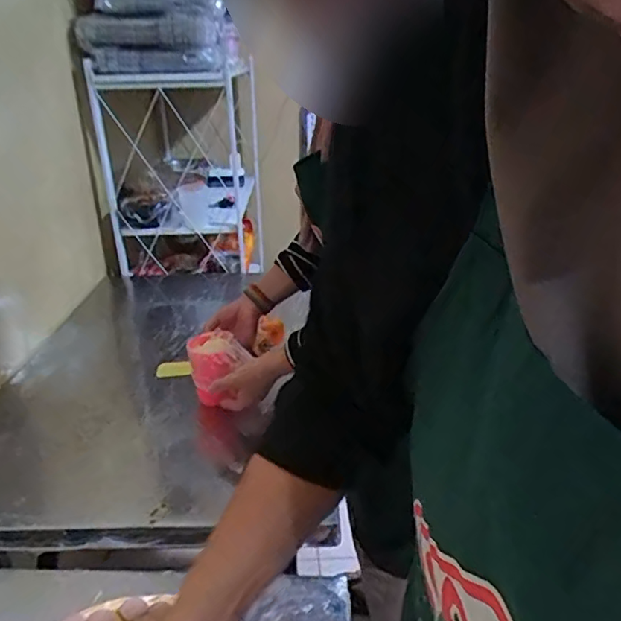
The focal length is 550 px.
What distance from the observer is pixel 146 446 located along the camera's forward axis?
868 millimetres

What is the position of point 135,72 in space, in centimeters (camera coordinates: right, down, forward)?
(-44.3, -60.4, 140.6)

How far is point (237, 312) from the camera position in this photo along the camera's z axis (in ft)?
3.317

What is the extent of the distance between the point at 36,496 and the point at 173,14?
3.811ft

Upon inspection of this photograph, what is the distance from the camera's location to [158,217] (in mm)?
1530

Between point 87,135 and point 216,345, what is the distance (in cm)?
91.9

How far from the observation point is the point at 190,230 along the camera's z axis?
165.9 centimetres

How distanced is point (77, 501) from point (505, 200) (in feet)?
2.488

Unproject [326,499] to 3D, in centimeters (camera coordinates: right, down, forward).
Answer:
(1.3, 14.8, 43.4)

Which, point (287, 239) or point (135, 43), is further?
point (287, 239)

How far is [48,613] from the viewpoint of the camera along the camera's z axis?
23.44 inches

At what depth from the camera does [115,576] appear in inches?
24.65

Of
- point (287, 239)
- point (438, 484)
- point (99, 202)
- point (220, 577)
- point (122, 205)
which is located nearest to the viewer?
point (438, 484)

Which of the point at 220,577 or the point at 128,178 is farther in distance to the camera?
the point at 128,178

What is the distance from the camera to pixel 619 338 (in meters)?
0.157

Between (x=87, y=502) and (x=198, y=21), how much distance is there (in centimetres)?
117.3

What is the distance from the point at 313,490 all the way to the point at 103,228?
1396 mm

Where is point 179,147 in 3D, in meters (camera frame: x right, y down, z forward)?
(-0.536, -0.663, 2.258)

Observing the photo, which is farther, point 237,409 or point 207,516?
point 237,409

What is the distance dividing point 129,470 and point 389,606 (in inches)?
23.86

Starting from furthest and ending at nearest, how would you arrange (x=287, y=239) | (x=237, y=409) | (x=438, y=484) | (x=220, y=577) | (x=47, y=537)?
(x=287, y=239) → (x=237, y=409) → (x=47, y=537) → (x=220, y=577) → (x=438, y=484)

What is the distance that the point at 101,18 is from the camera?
53.00 inches

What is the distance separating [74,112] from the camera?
4.639 feet
